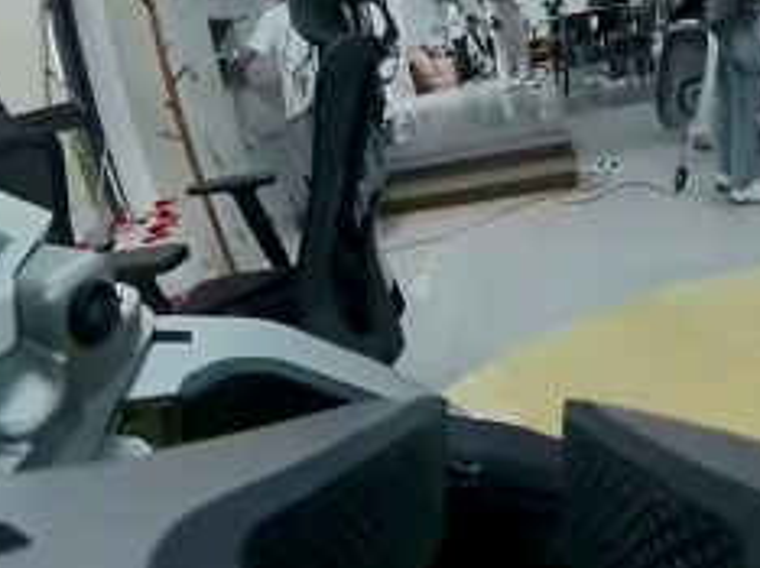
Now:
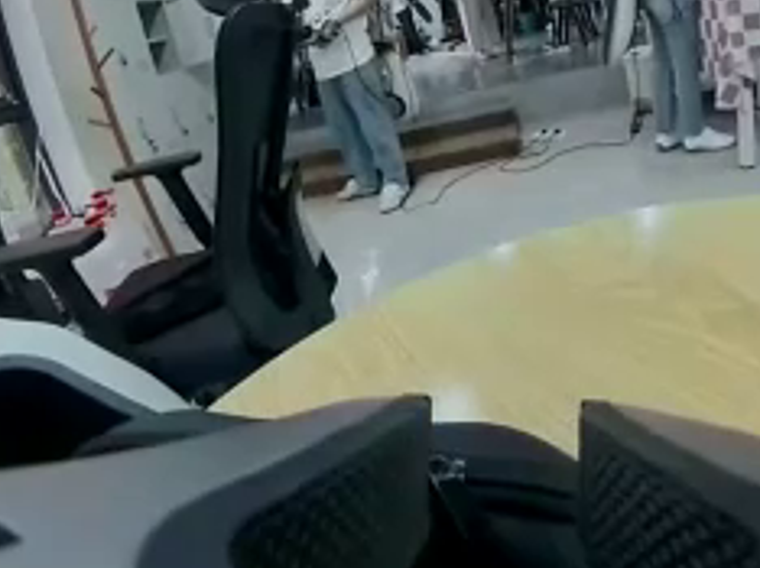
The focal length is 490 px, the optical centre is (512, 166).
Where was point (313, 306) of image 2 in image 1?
[384, 333]
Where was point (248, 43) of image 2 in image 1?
[343, 73]
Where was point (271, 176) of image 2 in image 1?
[346, 202]
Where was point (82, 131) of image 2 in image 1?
[151, 141]
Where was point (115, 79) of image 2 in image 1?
[188, 94]
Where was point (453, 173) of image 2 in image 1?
[509, 203]
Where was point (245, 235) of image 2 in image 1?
[327, 259]
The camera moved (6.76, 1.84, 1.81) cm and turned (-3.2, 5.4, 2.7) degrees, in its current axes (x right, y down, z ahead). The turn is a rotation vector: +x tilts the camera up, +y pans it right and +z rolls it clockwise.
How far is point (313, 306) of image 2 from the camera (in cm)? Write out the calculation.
In image 1: (384, 333)
Lens distortion: too large to triangulate
Depth by eye ≈ 95.5 cm
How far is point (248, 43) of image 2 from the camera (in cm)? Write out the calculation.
In image 1: (343, 73)
Lens distortion: too large to triangulate
Depth by eye ≈ 71.4 cm
